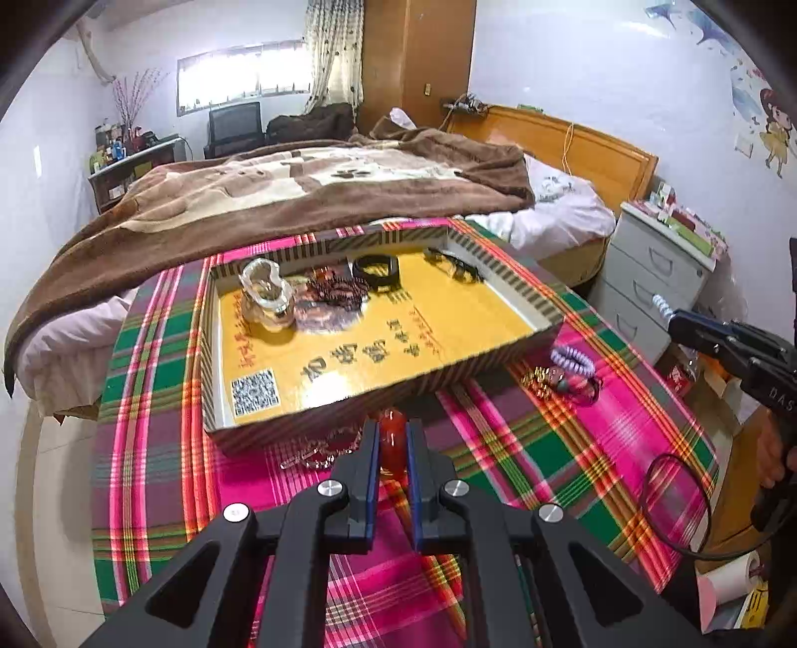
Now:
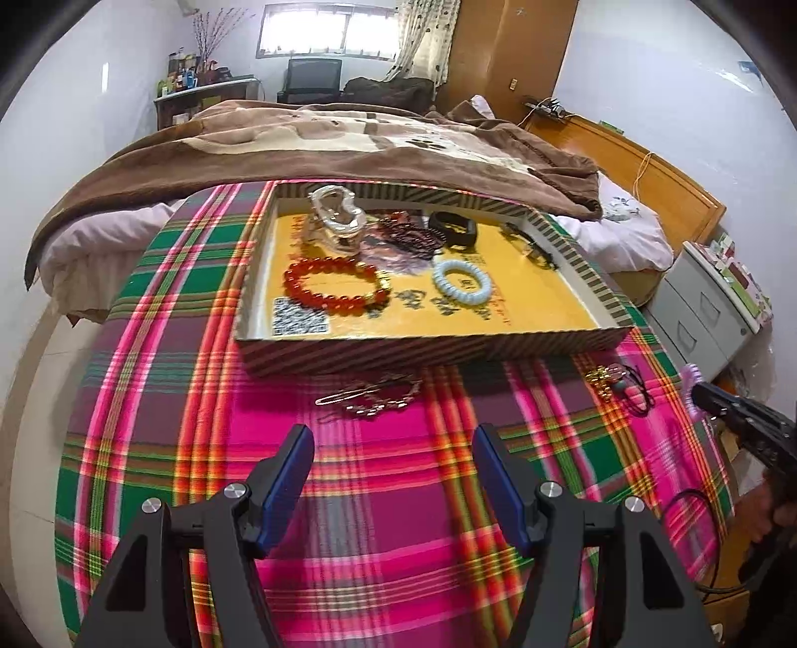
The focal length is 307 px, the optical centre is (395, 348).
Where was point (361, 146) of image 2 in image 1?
[289, 192]
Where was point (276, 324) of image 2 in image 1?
[236, 405]
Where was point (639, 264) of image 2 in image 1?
[581, 237]
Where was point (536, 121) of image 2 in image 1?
[456, 120]
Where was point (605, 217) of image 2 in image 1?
[539, 201]
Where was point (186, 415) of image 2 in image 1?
[184, 497]
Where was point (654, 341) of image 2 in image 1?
[596, 321]
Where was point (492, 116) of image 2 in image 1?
[412, 126]
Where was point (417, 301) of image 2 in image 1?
[350, 355]
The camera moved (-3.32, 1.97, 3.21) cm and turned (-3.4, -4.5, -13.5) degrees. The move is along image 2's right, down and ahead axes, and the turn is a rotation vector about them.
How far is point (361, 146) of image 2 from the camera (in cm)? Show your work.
Match in image 1: (289, 192)
Lens distortion: too large to triangulate
Estimated depth ≈ 68.8 cm
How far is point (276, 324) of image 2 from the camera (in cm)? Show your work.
Match in image 1: (236, 405)
Lens distortion: too large to triangulate
Estimated depth ≈ 19.7 cm
